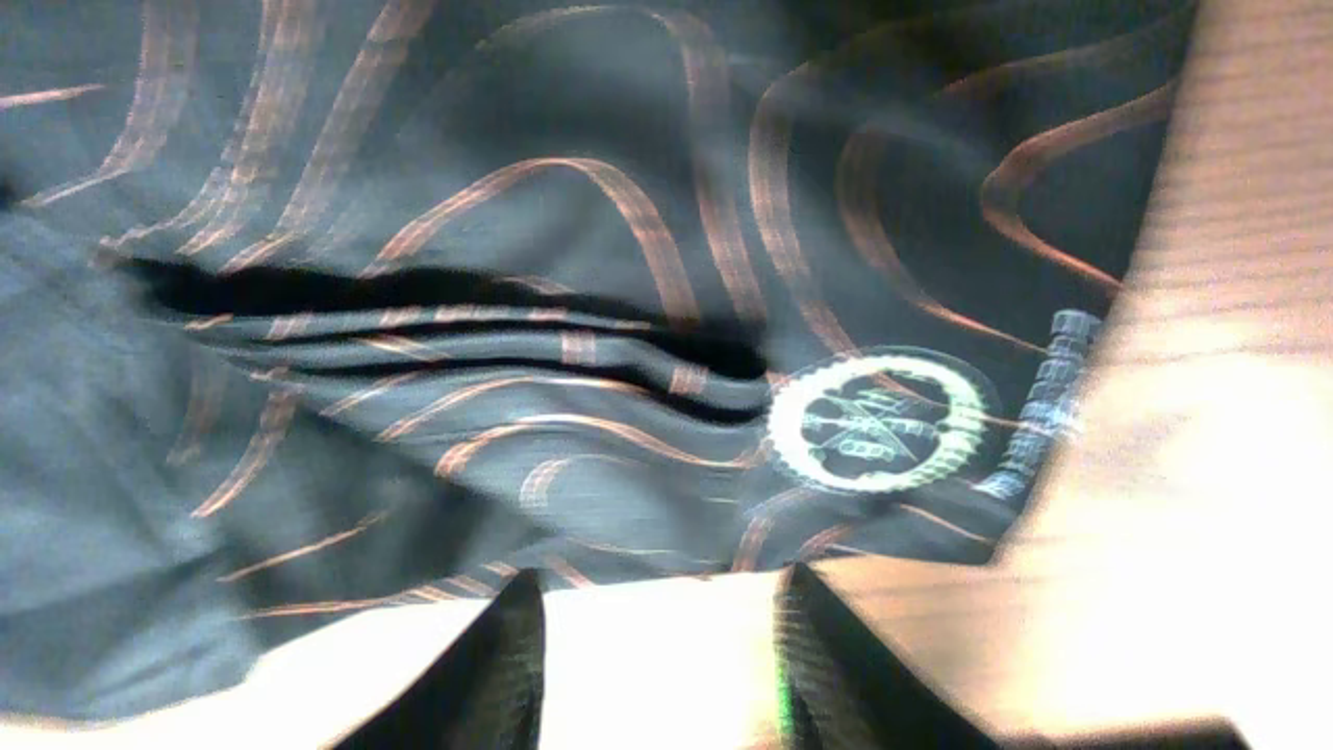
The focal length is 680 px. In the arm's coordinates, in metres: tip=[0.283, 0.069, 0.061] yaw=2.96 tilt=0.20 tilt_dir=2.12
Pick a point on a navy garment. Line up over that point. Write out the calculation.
Navy garment: at (605, 294)
Spot straight below the gripper: (625, 391)
Error right in the picture ~ -0.003 m
Error up in the picture ~ 0.021 m
Picture right, in the arm's axes = (cos(yaw), sin(yaw)) = (cos(2.96), sin(2.96)) = (-0.984, 0.181)
Picture up, in the arm's axes = (-sin(yaw), cos(yaw)) = (-0.181, -0.984)
Move = error right * picture right + error up * picture up = -0.003 * (-0.984, 0.181) + 0.021 * (-0.181, -0.984) = (-0.001, -0.021) m
Goal = tip + move = (0.283, 0.069) + (-0.001, -0.021) = (0.282, 0.048) m
Length of the move = sqrt((-0.001)**2 + (-0.021)**2) = 0.021 m
Lined up before moving (within 0.02 m)? 0.021 >= 0.02, so no
